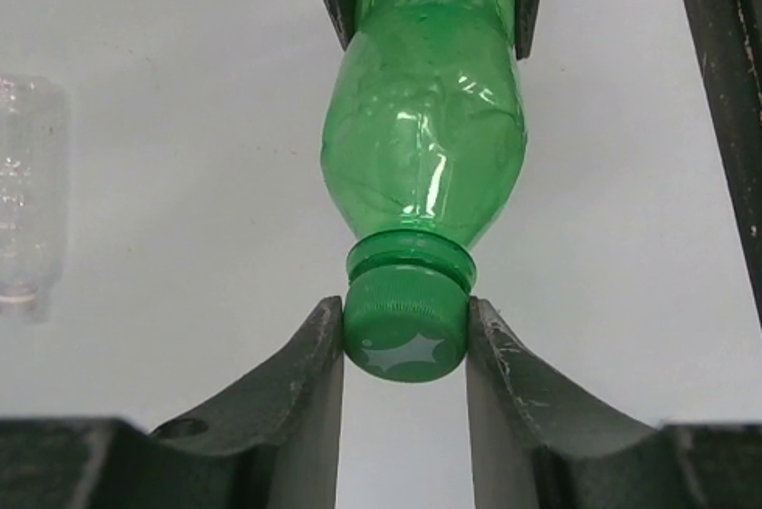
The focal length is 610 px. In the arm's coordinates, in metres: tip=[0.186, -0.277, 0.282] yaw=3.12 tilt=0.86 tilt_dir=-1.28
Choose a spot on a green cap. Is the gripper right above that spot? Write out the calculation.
Green cap: at (405, 310)
Where the gripper would land: (408, 308)
Error right in the picture ≈ 0.005 m
Error up in the picture ≈ 0.003 m
Picture right, in the arm's axes = (cos(yaw), sin(yaw)) = (cos(3.12), sin(3.12)) = (-1.000, 0.022)
Picture up, in the arm's axes = (-sin(yaw), cos(yaw)) = (-0.022, -1.000)
Move = error right × picture right + error up × picture up = 0.005 × (-1.000, 0.022) + 0.003 × (-0.022, -1.000) = (-0.005, -0.003) m
New position = tip + move = (0.186, -0.277) + (-0.005, -0.003) = (0.181, -0.280) m
Length of the move = √((-0.005)² + (-0.003)²) = 0.006 m
Lined up (within 0.02 m)? 0.006 < 0.02, so yes
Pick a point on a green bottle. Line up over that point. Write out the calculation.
Green bottle: at (422, 154)
Where the gripper would land: (408, 308)
Error right in the picture ≈ 0.000 m
Error up in the picture ≈ 0.038 m
Picture right, in the arm's axes = (cos(yaw), sin(yaw)) = (cos(3.12), sin(3.12)) = (-1.000, 0.022)
Picture up, in the arm's axes = (-sin(yaw), cos(yaw)) = (-0.022, -1.000)
Move = error right × picture right + error up × picture up = 0.000 × (-1.000, 0.022) + 0.038 × (-0.022, -1.000) = (-0.001, -0.038) m
New position = tip + move = (0.186, -0.277) + (-0.001, -0.038) = (0.185, -0.315) m
Length of the move = √((-0.001)² + (-0.038)²) = 0.038 m
Lined up before moving (within 0.02 m)? 0.038 ≥ 0.02, so no
